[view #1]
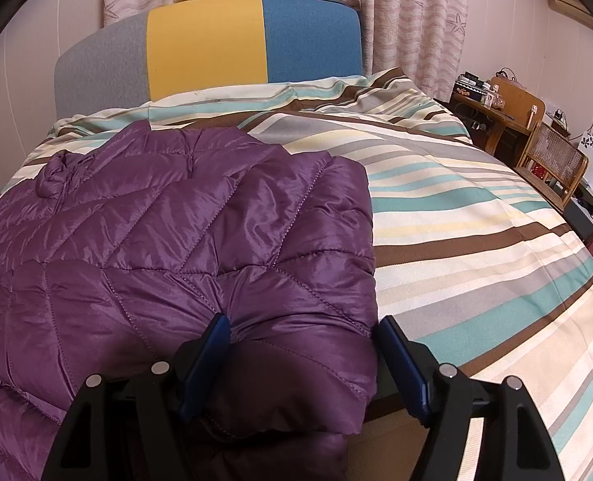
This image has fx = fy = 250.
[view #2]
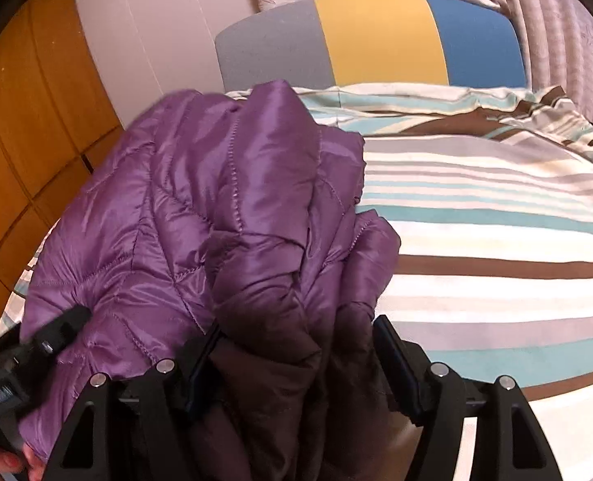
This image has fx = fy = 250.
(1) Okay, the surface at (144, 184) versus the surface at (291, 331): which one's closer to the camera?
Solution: the surface at (291, 331)
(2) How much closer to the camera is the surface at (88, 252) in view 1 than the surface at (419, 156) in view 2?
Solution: 11.7 cm
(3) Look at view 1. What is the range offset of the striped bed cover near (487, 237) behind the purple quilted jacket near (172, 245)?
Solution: roughly 4.9 cm
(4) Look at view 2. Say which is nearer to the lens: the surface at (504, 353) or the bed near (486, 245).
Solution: the surface at (504, 353)
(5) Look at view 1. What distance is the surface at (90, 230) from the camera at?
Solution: roughly 12.6 cm
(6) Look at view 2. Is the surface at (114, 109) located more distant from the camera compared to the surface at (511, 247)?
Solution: yes
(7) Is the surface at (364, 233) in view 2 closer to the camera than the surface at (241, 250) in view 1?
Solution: no
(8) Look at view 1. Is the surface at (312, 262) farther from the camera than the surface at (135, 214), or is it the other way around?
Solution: the surface at (135, 214)
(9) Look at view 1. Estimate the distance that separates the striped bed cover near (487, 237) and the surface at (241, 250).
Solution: roughly 20.2 cm
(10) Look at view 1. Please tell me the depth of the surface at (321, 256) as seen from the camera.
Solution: roughly 11.6 cm
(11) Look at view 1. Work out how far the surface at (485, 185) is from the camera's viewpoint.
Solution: roughly 23.7 cm
